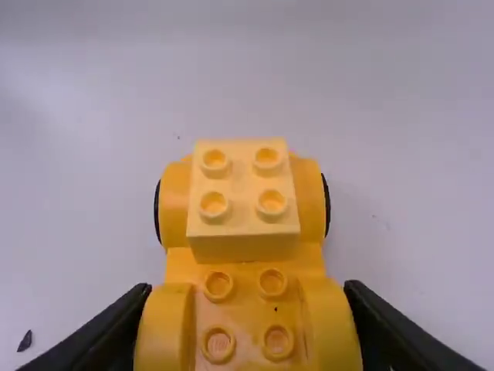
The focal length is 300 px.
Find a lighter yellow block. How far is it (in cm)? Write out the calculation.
Location: (241, 185)
Opposite edges: (240, 140), (244, 260)
Apparent span = sqrt((244 - 240)**2 + (260 - 140)**2) = 120 px
True span ~ 3.7 cm
Distance from the camera = focal length * true span / apparent span = 300 * 3.7 / 120 = 9.2 cm
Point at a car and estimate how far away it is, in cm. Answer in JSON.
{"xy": [246, 271], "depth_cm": 8.6}
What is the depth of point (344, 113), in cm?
16.9
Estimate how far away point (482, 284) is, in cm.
11.2
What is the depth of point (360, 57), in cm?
20.0
